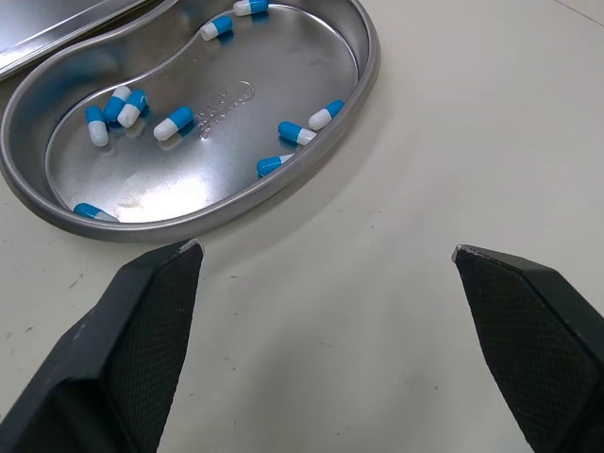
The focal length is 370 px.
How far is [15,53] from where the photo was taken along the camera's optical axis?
0.526 feet

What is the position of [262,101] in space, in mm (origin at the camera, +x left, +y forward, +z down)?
(20, 183, -65)

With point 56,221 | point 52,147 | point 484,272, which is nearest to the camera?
point 484,272

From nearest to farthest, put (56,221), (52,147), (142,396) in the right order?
(142,396) → (56,221) → (52,147)

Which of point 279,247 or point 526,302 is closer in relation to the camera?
point 526,302

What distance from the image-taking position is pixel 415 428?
0.390ft

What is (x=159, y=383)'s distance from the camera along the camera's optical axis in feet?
0.23

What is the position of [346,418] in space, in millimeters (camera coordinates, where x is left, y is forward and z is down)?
(-15, 123, 63)

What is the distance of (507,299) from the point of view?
7.8 centimetres

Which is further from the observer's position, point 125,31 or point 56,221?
point 125,31

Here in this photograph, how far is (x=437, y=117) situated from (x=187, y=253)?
149 mm

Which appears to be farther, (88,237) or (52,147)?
(52,147)

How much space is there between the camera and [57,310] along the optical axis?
138mm

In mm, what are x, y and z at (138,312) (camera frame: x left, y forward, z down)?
(28, 63, 14)

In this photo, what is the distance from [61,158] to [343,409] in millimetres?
157

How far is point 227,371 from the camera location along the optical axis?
12.8 centimetres

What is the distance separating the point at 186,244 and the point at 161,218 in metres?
0.07

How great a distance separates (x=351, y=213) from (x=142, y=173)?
0.09 metres

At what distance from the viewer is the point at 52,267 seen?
146 mm

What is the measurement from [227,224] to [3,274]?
0.09m

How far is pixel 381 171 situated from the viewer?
169mm

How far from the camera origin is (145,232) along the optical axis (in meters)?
0.13

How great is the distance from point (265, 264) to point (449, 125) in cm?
11.6
